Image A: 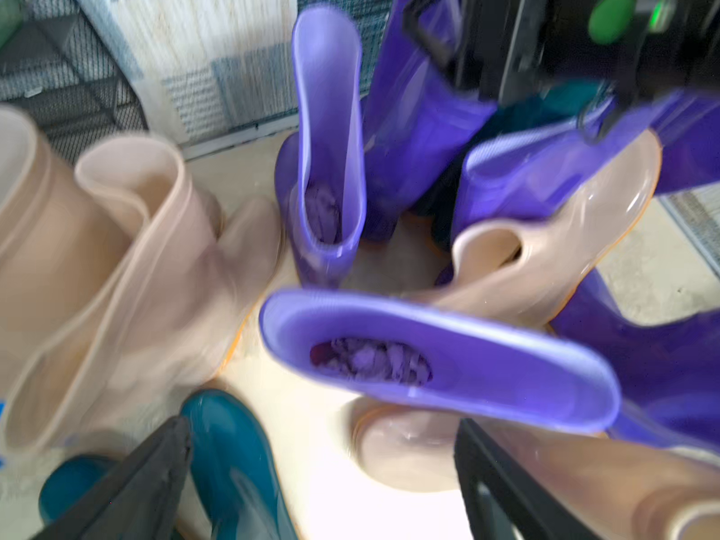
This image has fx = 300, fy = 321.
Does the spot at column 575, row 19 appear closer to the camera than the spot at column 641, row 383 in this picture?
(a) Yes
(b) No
a

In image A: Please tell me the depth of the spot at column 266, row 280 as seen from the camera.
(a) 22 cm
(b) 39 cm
b

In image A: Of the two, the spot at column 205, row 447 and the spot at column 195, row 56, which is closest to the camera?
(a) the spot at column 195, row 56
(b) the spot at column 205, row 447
b

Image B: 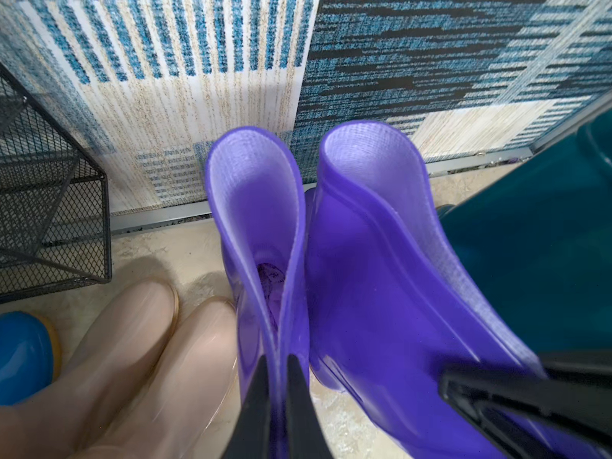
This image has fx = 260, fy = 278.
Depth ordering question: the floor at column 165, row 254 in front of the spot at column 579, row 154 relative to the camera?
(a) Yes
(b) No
b

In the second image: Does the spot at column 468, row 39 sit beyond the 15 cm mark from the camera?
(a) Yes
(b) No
a

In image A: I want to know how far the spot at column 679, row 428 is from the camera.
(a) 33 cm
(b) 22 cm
a

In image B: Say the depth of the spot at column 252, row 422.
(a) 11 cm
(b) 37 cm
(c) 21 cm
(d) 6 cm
d

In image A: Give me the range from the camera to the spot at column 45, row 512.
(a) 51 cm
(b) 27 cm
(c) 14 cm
b

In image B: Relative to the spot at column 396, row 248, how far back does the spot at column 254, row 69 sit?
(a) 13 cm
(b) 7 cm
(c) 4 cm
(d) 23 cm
a

